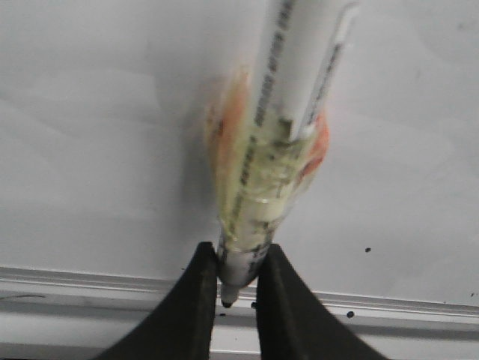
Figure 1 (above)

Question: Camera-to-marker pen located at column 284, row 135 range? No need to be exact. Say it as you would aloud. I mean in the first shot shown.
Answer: One hundred seven millimetres

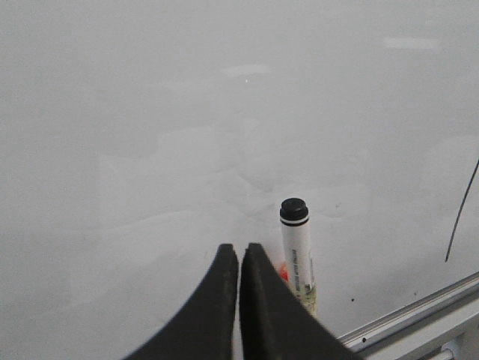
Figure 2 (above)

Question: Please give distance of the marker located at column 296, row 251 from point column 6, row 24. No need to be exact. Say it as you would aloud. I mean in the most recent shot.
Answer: One hundred sixty-eight millimetres

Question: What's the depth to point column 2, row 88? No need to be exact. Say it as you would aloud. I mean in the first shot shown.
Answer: One hundred two millimetres

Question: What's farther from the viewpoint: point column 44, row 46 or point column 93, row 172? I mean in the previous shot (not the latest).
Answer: Point column 93, row 172

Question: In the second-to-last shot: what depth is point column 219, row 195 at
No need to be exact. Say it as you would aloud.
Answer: One hundred twenty-four millimetres

